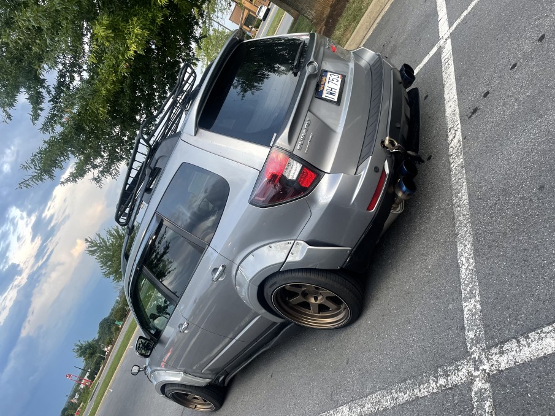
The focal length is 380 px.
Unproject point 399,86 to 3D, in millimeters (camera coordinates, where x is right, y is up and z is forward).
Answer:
(1039, 1032, 3259)

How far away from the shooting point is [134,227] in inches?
161

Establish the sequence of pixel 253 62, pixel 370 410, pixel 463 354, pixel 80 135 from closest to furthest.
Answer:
pixel 463 354 → pixel 370 410 → pixel 253 62 → pixel 80 135

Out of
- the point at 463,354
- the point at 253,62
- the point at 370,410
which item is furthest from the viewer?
the point at 253,62

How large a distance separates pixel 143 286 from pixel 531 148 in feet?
11.5

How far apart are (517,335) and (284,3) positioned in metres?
7.86

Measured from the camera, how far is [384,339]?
9.75 ft

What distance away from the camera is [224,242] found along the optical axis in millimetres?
3012

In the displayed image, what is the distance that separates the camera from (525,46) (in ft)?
10.1

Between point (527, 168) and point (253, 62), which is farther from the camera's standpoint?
point (253, 62)

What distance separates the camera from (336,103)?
9.57ft

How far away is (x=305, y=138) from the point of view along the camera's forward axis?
2704mm

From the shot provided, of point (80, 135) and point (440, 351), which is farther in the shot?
point (80, 135)

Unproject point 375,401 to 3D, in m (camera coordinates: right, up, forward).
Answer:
(0.71, -1.42, 2.79)

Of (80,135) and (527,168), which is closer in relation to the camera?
(527,168)

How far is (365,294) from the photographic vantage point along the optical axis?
3.39 m

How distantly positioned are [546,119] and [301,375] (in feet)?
9.76

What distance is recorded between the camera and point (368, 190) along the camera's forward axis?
8.95 ft

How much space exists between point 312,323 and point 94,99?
4871 mm

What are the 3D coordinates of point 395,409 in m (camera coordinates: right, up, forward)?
(0.81, -1.37, 2.59)

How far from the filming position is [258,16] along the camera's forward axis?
128 feet

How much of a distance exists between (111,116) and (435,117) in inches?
214

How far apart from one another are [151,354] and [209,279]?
6.02ft
